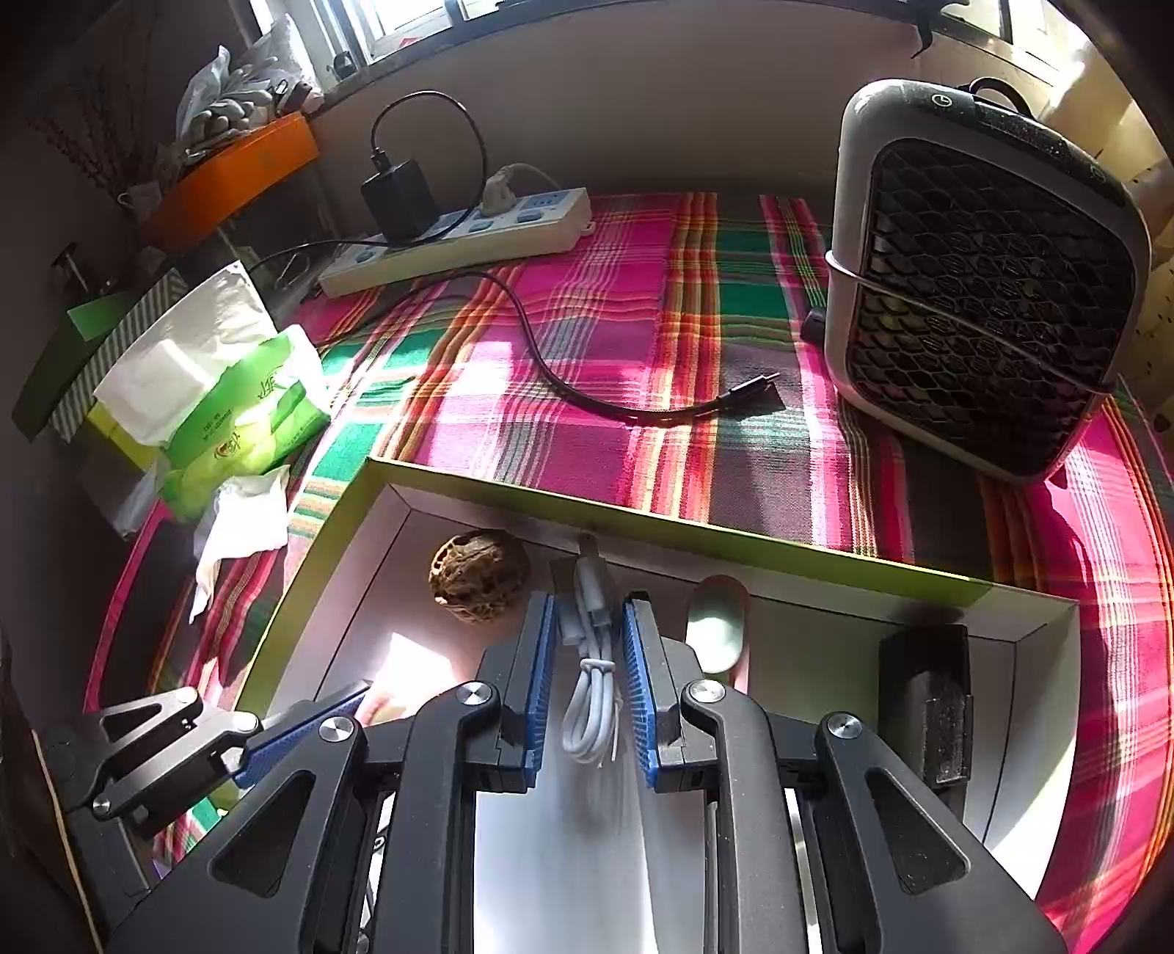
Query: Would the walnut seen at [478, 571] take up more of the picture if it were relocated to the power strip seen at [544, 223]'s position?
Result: no
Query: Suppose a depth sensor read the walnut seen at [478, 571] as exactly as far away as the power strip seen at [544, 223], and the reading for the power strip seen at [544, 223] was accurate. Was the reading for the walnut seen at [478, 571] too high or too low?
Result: too high
